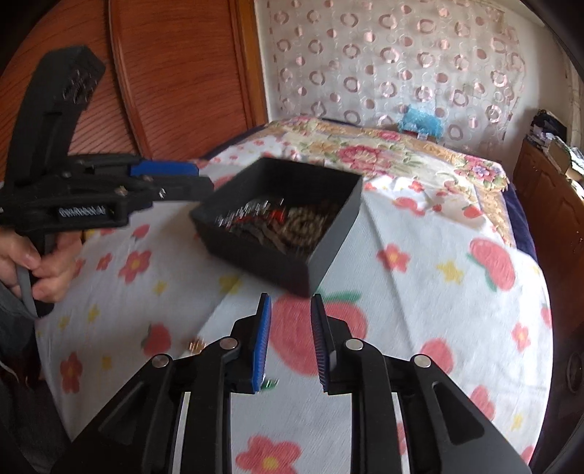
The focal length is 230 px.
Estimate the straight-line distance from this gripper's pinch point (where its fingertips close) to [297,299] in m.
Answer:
0.061

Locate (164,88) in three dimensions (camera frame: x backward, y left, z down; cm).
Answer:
(-66.6, 54.0, -67.2)

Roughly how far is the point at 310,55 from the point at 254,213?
2.087 meters

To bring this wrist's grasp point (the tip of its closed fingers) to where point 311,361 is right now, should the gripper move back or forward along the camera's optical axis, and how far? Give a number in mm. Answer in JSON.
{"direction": "forward", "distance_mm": 23}

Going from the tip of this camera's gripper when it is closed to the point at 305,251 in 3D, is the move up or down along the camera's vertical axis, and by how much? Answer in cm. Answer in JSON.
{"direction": "up", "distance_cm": 3.2}

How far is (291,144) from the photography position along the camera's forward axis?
40.89 inches

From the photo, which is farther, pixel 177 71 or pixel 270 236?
pixel 177 71

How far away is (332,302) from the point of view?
0.606 feet

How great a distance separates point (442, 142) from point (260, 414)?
2088 millimetres

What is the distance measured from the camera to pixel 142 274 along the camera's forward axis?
0.225m

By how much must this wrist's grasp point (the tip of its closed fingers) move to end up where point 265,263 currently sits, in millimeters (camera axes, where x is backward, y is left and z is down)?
(-47, 21, -23)

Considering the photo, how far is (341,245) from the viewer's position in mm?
222

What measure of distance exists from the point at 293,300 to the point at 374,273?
79 millimetres

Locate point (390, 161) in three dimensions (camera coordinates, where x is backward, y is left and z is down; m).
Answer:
(-0.920, -0.463, -0.392)

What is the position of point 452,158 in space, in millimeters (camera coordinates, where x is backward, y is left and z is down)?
(-906, -858, -466)

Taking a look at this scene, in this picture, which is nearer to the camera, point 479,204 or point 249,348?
point 249,348

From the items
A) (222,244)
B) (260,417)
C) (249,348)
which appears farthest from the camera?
(222,244)

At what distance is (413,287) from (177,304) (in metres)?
0.225

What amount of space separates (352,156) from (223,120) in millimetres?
712

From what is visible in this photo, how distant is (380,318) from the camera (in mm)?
168

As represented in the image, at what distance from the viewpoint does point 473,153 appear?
129.6cm

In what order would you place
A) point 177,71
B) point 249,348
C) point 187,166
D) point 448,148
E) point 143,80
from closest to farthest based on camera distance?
point 249,348 < point 187,166 < point 143,80 < point 177,71 < point 448,148

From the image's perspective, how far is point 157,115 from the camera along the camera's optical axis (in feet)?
2.313

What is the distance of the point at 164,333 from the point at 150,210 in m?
0.232

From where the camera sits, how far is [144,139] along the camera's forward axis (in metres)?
0.700

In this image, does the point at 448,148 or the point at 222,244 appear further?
the point at 448,148

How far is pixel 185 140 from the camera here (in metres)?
0.895
